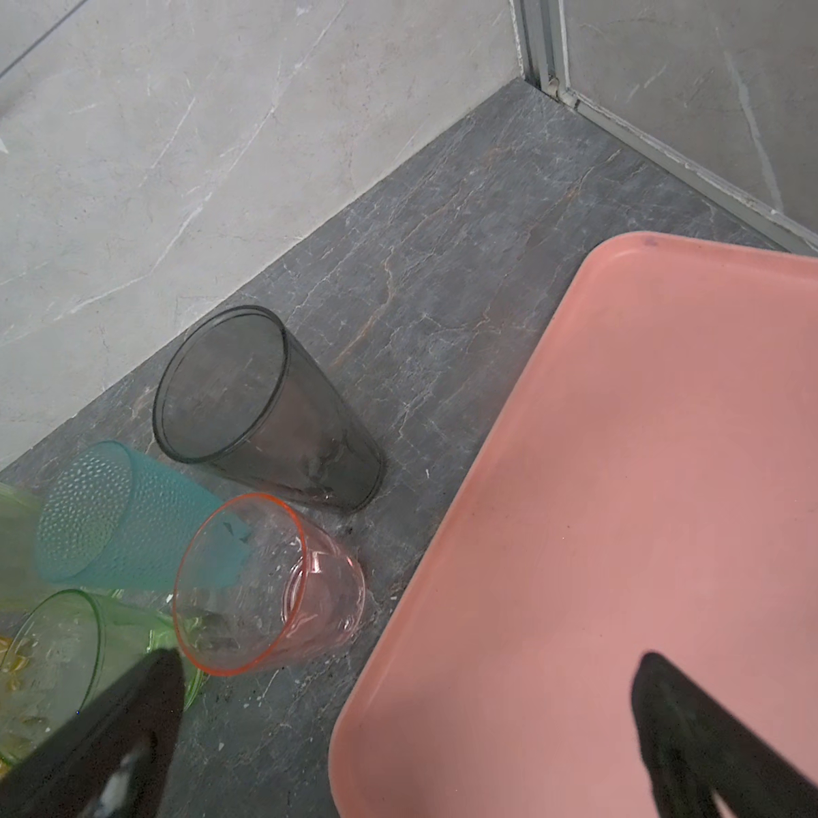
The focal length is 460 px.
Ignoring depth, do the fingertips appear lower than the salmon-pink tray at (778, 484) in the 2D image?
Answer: Yes.
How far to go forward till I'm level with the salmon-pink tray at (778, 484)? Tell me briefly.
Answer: Approx. 5 in.
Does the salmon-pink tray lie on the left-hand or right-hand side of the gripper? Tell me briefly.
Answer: Right, judging by the image.
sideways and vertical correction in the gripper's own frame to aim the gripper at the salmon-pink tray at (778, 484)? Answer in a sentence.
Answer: The gripper should go 8 in right and 2 in down.
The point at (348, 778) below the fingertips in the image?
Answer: Yes.
